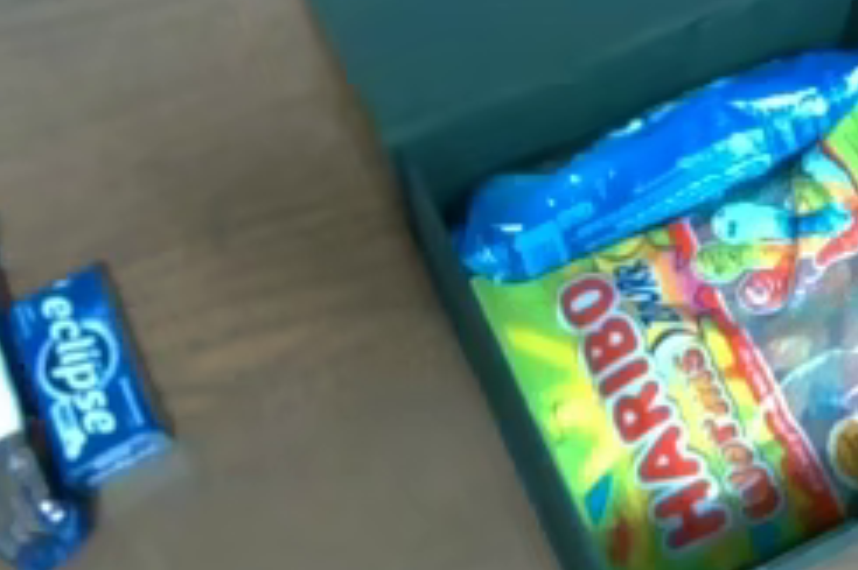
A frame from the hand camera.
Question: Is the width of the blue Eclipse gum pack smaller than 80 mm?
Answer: yep

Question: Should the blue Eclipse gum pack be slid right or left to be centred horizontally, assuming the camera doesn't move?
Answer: right

